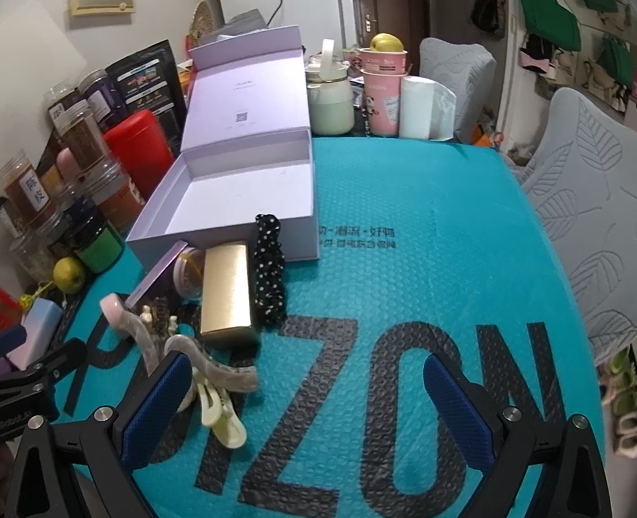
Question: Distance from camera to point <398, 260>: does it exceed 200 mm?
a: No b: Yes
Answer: b

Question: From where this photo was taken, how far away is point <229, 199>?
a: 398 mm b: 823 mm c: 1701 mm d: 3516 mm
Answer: a

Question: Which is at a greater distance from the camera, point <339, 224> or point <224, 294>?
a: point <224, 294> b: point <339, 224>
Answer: b

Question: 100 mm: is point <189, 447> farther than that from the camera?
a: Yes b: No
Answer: a

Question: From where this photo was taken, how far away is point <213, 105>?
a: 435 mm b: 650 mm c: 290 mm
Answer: a

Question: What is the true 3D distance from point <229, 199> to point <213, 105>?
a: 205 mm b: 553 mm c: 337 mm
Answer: a

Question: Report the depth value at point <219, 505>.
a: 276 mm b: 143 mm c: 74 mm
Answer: b

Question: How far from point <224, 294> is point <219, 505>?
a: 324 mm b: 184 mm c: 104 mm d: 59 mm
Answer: b

